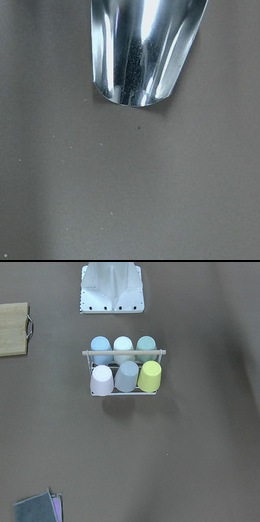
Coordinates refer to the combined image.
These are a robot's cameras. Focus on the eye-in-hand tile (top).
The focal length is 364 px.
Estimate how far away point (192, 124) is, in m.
0.336
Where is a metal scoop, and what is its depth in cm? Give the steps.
Position in the image: (150, 20)
Edges: (91, 26), (199, 26)
Apparent size = 199 − 91 = 108 px
True size ≈ 9.3 cm
Depth = focal length × true size / apparent size = 364 × 9.3 / 108 = 31.3 cm
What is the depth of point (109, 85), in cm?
32.3
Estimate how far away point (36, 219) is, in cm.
33.1
